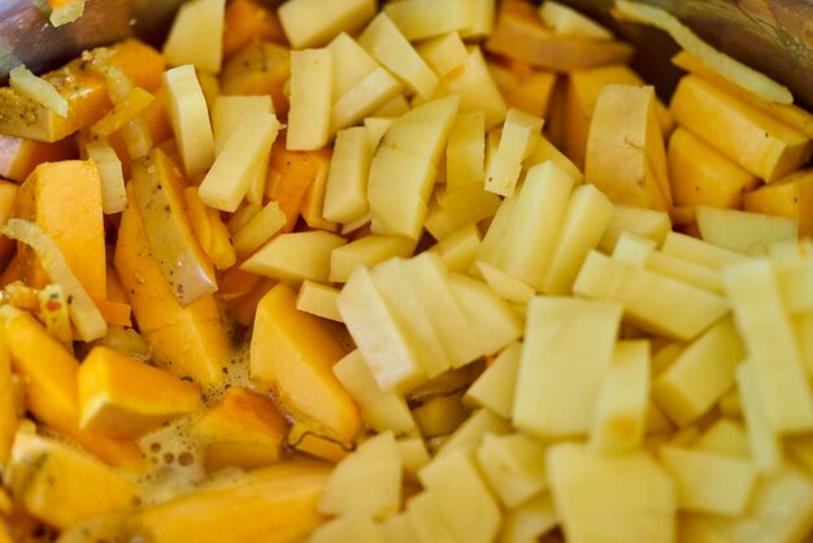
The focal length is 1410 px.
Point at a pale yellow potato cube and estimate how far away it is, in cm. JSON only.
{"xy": [650, 298], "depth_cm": 29.4}
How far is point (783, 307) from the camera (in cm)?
27.9
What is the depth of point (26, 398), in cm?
29.7
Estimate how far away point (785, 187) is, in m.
0.329
